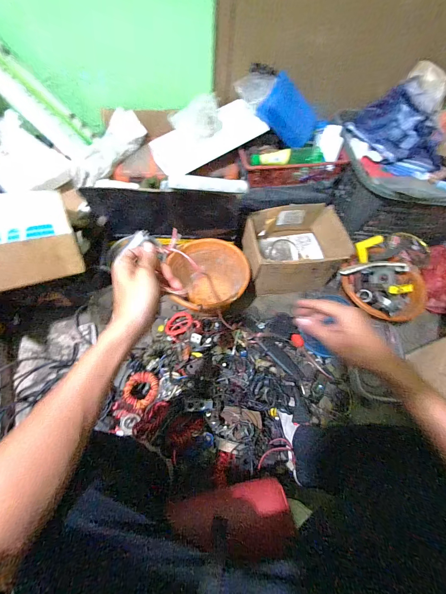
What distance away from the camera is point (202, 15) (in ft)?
2.485

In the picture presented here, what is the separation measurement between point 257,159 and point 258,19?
0.352 m

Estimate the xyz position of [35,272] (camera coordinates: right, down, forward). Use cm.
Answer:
(-42.5, -5.5, 59.7)

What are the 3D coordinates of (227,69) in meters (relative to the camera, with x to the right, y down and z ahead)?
(0.013, -0.680, 0.786)

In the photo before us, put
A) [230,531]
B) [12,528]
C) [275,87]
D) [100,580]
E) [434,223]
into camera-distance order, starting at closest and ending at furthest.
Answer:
[12,528]
[100,580]
[230,531]
[275,87]
[434,223]

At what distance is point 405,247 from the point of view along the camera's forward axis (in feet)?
2.928

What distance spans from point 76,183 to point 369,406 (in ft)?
3.534

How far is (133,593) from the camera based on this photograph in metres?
0.374

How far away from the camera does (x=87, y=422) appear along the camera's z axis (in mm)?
281

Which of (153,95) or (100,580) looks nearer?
(100,580)

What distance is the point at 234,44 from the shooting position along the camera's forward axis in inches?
29.29

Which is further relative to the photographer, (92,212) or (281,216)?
(281,216)

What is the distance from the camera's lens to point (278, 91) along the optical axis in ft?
2.400

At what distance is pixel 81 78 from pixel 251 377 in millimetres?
1000

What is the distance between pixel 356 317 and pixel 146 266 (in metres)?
0.302

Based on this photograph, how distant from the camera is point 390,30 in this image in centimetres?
77.6

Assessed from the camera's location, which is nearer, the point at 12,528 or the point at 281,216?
the point at 12,528

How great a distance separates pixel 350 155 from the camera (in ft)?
2.732

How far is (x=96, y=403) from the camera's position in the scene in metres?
0.290

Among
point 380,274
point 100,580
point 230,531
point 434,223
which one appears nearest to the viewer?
point 100,580

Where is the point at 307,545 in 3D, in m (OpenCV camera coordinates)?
(0.146, 0.427, 0.452)

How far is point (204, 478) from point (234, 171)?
34.58 inches

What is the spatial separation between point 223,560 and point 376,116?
1.259m
